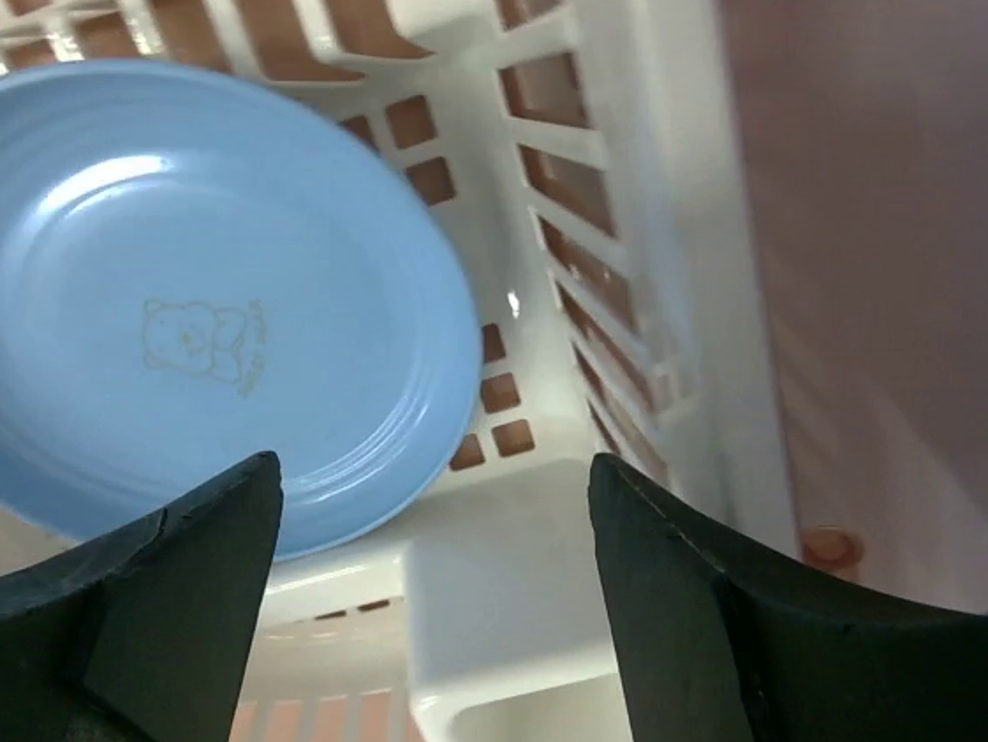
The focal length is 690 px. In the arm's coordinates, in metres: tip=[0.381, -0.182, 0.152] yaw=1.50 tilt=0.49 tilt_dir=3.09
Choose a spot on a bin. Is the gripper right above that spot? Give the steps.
Bin: pixel (619, 173)
Where the gripper would land: (446, 330)
Error right in the image ~ 0.034 m
Error up in the image ~ 0.061 m
Image right, in the arm's axes = (cos(yaw), sin(yaw)) = (cos(1.50), sin(1.50)) = (0.071, 0.997)
Image up, in the arm's axes = (-sin(yaw), cos(yaw)) = (-0.997, 0.071)
Move = error right * image right + error up * image up = 0.034 * (0.071, 0.997) + 0.061 * (-0.997, 0.071) = (-0.058, 0.038) m
Goal = tip + move = (0.381, -0.182) + (-0.058, 0.038) = (0.323, -0.144) m
Length of the move = sqrt((-0.058)**2 + 0.038**2) = 0.069 m
Lined up (within 0.02 m)? 0.069 >= 0.02, so no
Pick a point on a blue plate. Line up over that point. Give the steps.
Blue plate: pixel (178, 296)
Where the gripper would land: (446, 330)
Error right in the image ~ -0.092 m
Error up in the image ~ 0.012 m
Image right, in the arm's axes = (cos(yaw), sin(yaw)) = (cos(1.50), sin(1.50)) = (0.071, 0.997)
Image up, in the arm's axes = (-sin(yaw), cos(yaw)) = (-0.997, 0.071)
Move = error right * image right + error up * image up = -0.092 * (0.071, 0.997) + 0.012 * (-0.997, 0.071) = (-0.018, -0.091) m
Goal = tip + move = (0.381, -0.182) + (-0.018, -0.091) = (0.363, -0.273) m
Length of the move = sqrt((-0.018)**2 + (-0.091)**2) = 0.093 m
Lined up already (within 0.02 m)? 0.093 >= 0.02, so no
